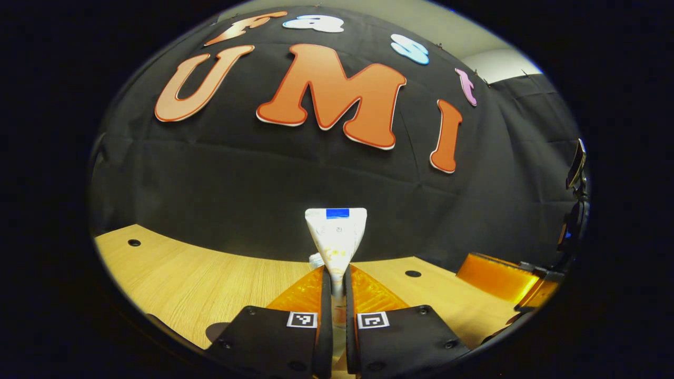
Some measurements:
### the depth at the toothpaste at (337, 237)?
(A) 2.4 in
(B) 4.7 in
(B)

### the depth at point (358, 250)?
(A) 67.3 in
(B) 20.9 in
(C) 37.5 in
(B)

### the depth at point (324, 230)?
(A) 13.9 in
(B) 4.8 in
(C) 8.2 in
(B)

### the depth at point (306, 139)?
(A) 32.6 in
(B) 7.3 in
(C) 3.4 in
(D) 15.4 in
(D)

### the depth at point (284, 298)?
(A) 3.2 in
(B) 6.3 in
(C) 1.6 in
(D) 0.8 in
(A)

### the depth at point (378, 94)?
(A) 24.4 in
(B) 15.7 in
(B)

